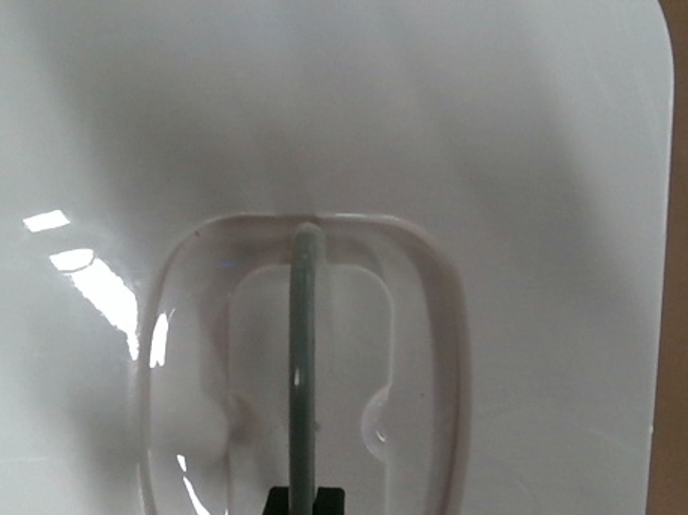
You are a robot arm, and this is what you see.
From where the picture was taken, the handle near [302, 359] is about 16.6 centimetres away.
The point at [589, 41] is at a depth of 19.9 centimetres.
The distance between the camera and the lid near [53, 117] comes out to 18.0 centimetres.
